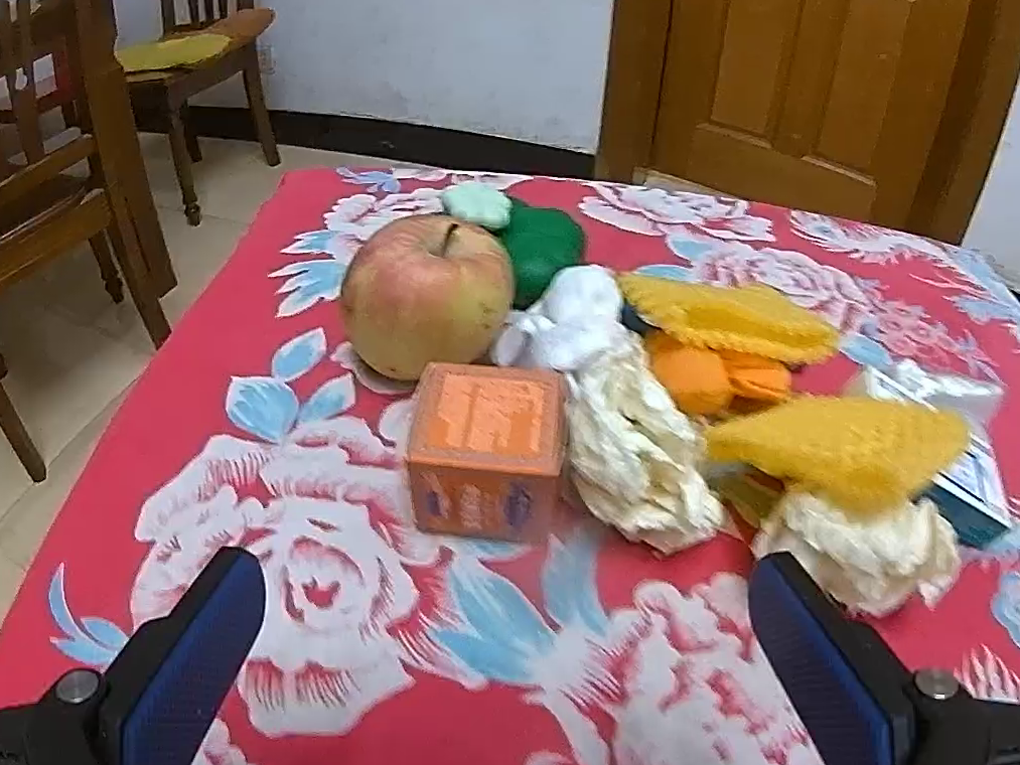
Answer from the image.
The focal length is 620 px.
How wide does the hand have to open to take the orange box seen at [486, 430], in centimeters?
4.9
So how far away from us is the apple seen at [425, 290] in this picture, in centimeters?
23.2
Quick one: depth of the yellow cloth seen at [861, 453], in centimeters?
16.2
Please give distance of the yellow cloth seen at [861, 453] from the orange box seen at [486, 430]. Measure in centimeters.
11.7
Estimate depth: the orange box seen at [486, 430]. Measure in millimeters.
197
